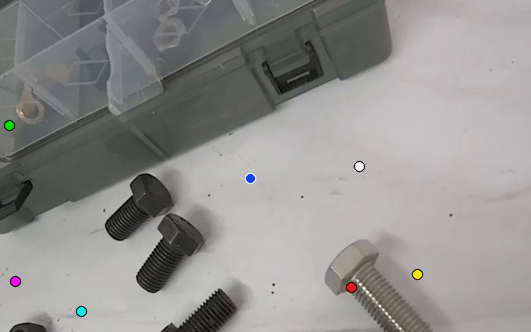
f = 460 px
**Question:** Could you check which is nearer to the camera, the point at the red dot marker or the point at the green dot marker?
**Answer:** the point at the red dot marker

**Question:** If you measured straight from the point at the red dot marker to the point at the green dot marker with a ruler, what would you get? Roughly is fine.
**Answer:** around 27 cm

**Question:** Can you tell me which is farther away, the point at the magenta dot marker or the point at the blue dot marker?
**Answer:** the point at the magenta dot marker

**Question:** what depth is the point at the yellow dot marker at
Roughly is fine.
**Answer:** around 21 cm

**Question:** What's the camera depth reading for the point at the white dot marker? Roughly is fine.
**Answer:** around 24 cm

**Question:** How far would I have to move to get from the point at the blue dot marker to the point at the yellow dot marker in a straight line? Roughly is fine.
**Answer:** around 11 cm

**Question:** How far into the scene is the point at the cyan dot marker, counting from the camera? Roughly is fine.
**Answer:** around 28 cm

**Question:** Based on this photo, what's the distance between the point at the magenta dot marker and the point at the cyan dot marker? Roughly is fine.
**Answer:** around 7 cm

